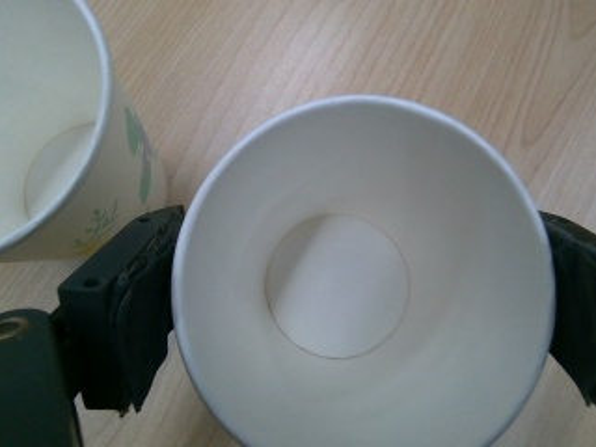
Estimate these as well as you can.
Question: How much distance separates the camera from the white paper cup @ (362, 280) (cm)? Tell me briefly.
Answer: Roughly 14.3 cm from the viewpoint.

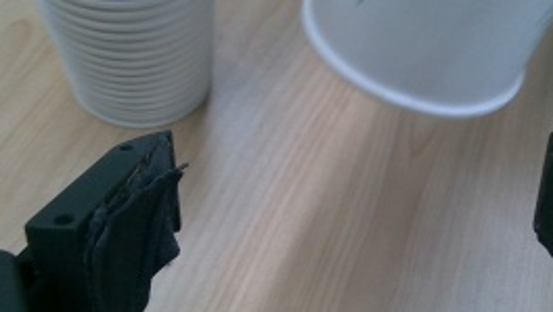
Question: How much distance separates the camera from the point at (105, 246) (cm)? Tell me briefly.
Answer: Roughly 7.1 cm from the viewpoint.

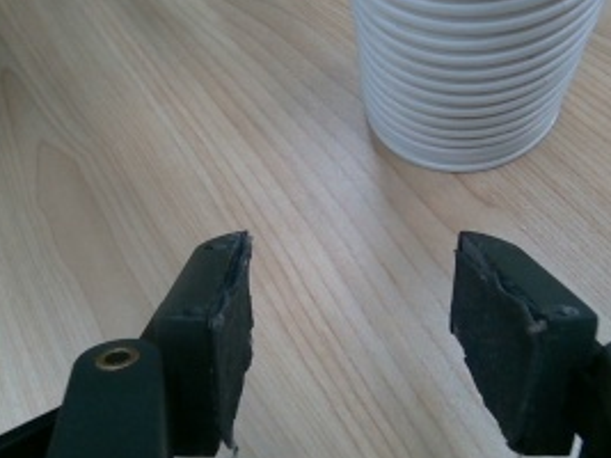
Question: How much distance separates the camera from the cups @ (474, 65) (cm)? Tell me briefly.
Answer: Roughly 13.2 cm from the viewpoint.

